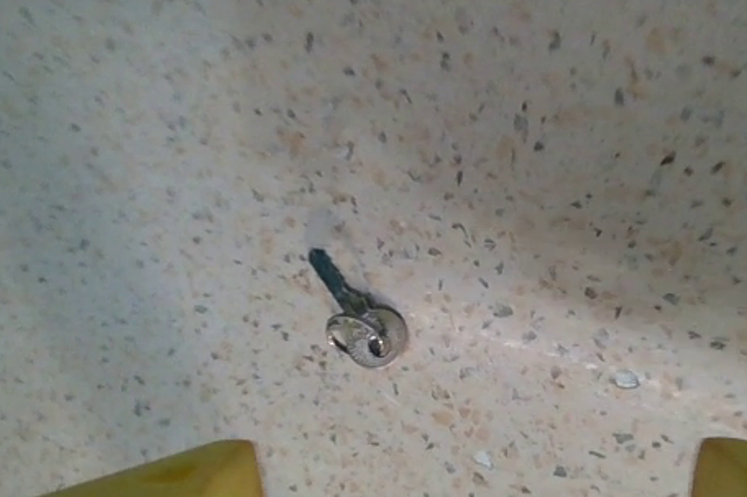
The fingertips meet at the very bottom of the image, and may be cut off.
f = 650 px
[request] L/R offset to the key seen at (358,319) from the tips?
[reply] 1.1 inches left.
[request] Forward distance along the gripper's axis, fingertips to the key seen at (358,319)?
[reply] 2.4 inches.
